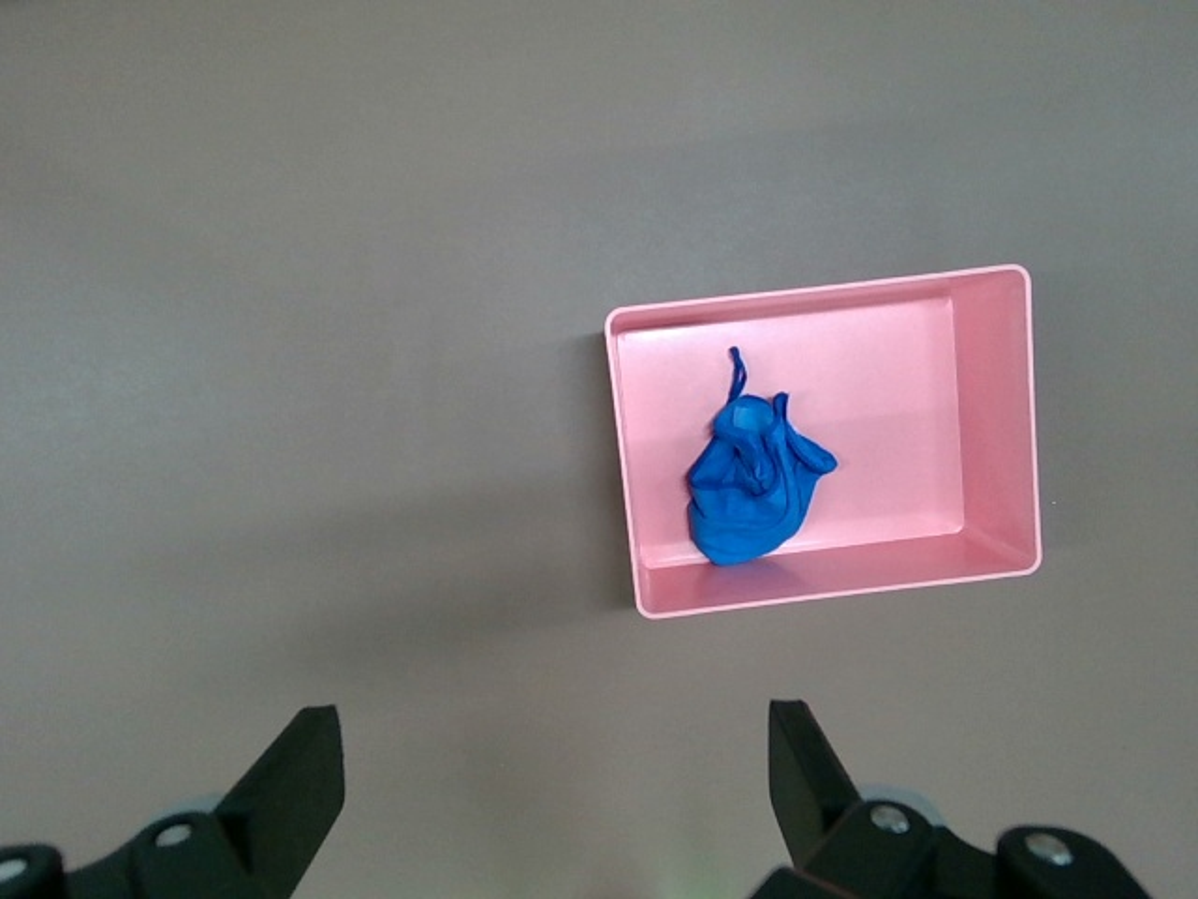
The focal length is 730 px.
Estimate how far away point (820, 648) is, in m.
0.68
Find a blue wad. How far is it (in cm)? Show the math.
Pixel: (749, 487)
Opposite edges: (729, 565), (787, 397)
Apparent size = sqrt((787 - 729)^2 + (565 - 397)^2) = 178 px
True size ≈ 15.5 cm
Distance from the camera = focal length * true size / apparent size = 730 * 15.5 / 178 = 63.6 cm
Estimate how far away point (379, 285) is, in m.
0.63
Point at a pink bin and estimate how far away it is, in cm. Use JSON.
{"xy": [993, 429], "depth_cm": 59.6}
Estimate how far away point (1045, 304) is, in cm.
63.6
